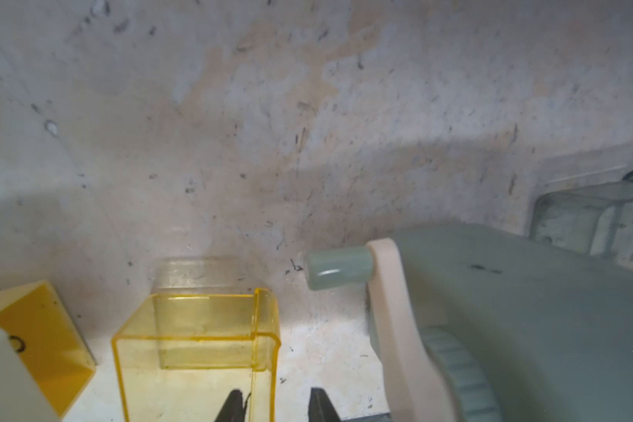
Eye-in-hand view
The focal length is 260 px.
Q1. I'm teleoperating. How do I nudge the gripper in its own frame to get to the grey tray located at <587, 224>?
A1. 0.141 metres to the right, 0.040 metres up, 0.049 metres forward

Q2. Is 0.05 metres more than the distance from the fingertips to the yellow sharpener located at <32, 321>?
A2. no

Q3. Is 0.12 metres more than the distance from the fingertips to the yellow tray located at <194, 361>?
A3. yes

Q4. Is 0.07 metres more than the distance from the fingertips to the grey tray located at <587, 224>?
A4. no

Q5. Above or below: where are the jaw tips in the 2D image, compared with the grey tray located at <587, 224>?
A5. below

